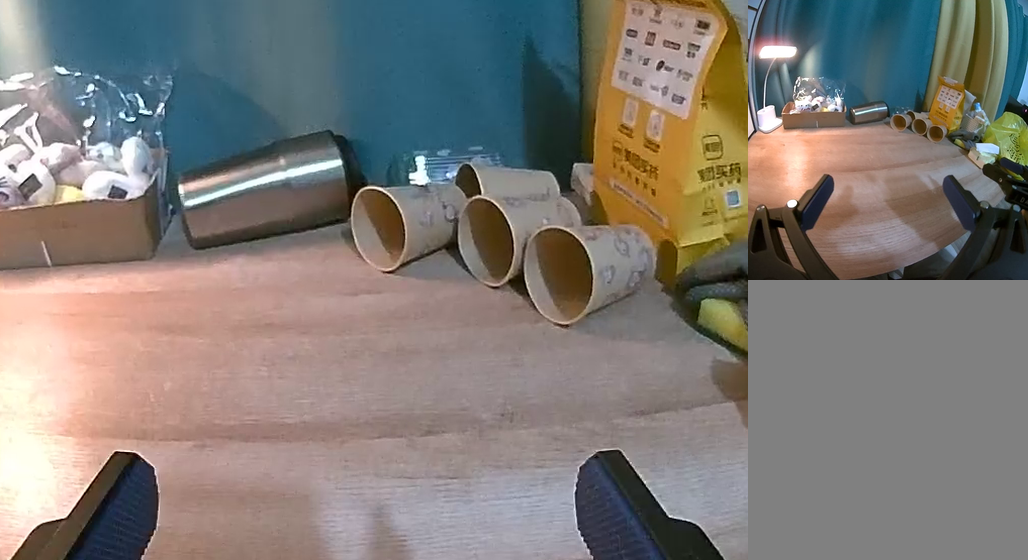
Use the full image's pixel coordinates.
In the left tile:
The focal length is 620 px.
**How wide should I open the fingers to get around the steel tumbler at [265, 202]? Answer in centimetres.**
8 cm

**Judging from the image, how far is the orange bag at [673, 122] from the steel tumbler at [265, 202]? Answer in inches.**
14 in

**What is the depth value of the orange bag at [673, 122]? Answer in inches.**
16 in

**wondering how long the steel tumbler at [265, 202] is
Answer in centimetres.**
16 cm

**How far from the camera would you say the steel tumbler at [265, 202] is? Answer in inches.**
22 in

